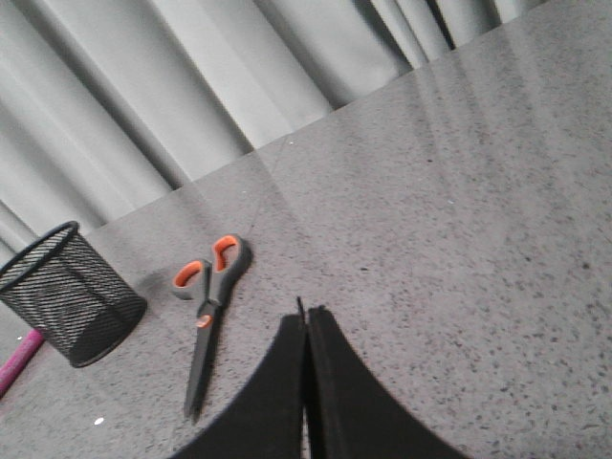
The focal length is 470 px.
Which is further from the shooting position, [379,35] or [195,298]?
[379,35]

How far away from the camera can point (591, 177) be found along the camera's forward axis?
26.0 centimetres

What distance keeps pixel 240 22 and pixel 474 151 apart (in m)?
0.376

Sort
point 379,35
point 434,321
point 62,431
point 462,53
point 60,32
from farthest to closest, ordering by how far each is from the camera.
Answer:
point 60,32, point 379,35, point 462,53, point 62,431, point 434,321

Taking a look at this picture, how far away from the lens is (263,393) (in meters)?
0.077

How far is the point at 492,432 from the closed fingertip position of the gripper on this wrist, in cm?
10.4

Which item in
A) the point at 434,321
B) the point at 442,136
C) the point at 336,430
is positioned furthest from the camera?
the point at 442,136

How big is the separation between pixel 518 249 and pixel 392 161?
0.591ft

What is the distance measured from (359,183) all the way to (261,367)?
332mm

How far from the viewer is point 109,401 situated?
0.338 metres

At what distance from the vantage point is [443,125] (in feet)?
1.352

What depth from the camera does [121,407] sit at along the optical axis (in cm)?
32.2

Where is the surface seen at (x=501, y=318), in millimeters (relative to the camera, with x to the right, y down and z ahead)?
(88, 46, 216)

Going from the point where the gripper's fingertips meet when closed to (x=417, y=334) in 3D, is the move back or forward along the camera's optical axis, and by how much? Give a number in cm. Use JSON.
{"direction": "forward", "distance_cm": 11.8}

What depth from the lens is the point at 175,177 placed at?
75.5 centimetres

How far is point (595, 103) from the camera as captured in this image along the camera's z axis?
0.314 meters

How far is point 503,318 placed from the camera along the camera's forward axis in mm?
216

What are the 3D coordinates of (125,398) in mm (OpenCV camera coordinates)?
(-128, 125, 330)

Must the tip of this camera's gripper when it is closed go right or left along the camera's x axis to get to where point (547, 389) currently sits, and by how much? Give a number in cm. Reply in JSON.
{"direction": "right", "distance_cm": 9.0}

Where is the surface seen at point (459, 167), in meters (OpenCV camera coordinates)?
(0.109, -0.038, 0.341)

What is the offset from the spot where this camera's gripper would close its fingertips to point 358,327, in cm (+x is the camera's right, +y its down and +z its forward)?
(2.7, 2.9, 14.5)

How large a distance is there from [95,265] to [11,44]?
1.395 feet

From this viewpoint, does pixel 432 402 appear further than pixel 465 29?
No

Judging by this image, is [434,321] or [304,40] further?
[304,40]

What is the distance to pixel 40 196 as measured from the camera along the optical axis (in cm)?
78.2

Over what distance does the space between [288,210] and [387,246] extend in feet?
0.506

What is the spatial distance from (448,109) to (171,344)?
0.315 metres
